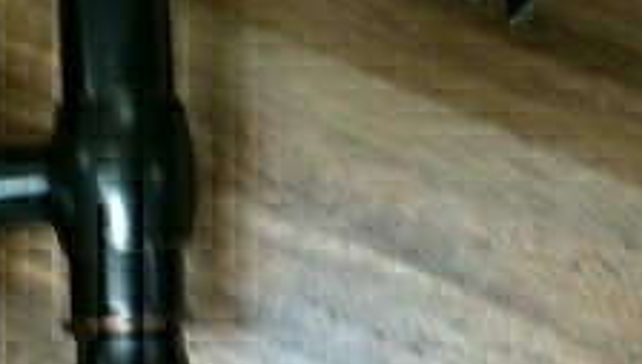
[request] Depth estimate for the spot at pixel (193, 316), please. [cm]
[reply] 23.1
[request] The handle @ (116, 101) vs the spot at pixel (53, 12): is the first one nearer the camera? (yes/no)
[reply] Yes.
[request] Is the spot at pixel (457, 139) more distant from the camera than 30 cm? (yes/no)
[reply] No.
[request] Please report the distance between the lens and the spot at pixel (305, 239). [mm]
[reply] 232
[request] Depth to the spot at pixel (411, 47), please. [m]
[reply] 0.236
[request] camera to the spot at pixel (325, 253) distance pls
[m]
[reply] 0.231
